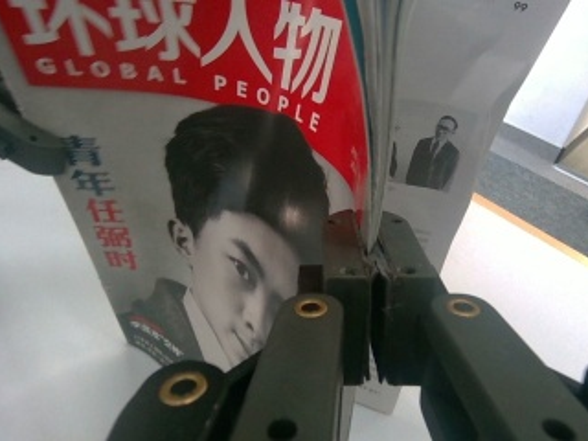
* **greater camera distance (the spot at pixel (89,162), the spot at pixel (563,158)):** The spot at pixel (563,158).
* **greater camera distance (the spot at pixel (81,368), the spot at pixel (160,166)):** The spot at pixel (81,368).
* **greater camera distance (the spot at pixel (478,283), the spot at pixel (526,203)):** The spot at pixel (526,203).
